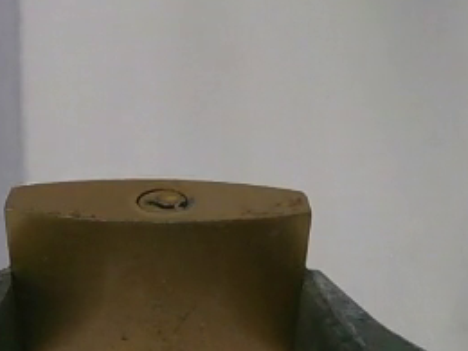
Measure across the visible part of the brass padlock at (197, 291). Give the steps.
Physical size ≈ 5.3 cm
Endpoints: (17, 291), (299, 291)
Apparent size = 299 − 17 = 282 px
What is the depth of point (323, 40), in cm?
38.8
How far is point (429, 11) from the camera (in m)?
0.341
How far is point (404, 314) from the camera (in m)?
0.347
